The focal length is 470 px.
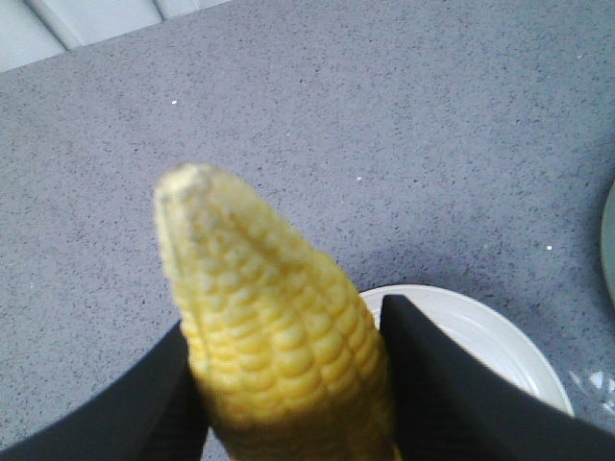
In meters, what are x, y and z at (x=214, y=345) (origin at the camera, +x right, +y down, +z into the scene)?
(-0.015, 0.024, 0.085)

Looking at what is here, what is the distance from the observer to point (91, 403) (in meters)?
0.074

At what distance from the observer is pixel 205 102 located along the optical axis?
49.6 cm

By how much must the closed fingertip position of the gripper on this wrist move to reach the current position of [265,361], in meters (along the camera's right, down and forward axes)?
(-0.006, -0.003, -0.036)

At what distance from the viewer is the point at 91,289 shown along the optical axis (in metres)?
0.437

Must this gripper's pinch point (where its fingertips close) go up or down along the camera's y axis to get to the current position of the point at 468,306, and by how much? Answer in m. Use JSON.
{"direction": "down", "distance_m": 0.040}

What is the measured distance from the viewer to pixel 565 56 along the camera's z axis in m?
0.441

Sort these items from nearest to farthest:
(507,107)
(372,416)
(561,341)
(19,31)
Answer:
(372,416), (561,341), (507,107), (19,31)

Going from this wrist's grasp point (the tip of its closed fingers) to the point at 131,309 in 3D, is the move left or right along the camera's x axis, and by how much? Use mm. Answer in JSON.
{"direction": "left", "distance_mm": 146}

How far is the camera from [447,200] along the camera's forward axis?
0.408 meters

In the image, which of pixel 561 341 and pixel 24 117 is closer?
pixel 561 341

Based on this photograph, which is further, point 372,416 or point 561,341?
point 561,341

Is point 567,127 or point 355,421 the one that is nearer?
point 355,421

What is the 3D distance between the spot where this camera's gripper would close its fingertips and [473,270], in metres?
0.296

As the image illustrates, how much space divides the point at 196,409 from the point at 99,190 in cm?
43.1

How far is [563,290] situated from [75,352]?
404mm

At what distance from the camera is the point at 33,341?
0.429 m

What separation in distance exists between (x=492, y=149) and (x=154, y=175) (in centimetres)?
31.8

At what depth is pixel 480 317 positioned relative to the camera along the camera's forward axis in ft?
1.124

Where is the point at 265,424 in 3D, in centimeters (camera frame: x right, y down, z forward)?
(-0.6, 3.9, 8.7)

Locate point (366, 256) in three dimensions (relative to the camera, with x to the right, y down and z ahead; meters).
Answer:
(0.059, 0.040, 0.400)

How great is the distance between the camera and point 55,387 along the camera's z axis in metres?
0.408

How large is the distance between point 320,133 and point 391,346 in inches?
14.63

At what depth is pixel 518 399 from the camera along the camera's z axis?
0.240ft

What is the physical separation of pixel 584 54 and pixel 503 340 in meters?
0.282

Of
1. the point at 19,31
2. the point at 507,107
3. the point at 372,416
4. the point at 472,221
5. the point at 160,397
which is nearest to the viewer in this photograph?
the point at 160,397

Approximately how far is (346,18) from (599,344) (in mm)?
379
